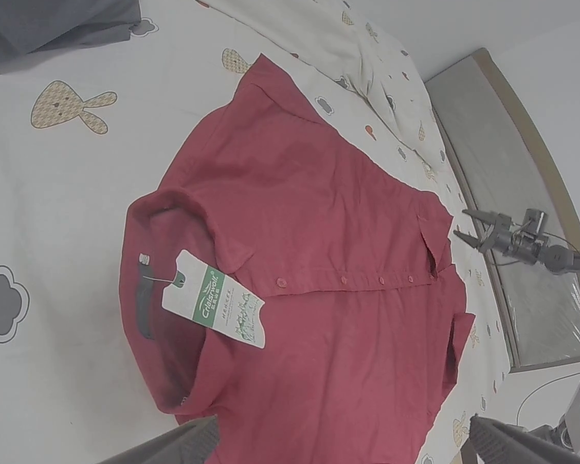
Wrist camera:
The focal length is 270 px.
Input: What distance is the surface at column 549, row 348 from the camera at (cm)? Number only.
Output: 64.9
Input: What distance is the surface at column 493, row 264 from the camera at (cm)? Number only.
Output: 87.6
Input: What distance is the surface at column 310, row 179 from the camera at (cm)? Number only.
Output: 34.5
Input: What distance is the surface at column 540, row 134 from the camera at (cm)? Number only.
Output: 85.5
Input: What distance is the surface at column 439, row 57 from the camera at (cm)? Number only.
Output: 110.3
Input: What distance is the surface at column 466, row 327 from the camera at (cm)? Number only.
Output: 49.3
